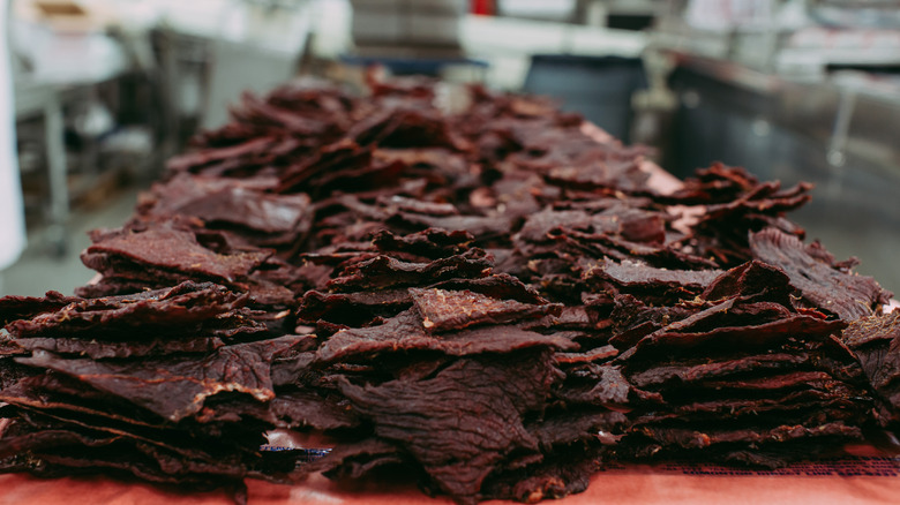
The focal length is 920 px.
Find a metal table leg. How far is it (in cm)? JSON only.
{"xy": [57, 174], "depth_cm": 423.6}
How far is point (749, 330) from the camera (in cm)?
174.8
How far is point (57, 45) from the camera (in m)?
4.65
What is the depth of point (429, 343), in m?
1.69
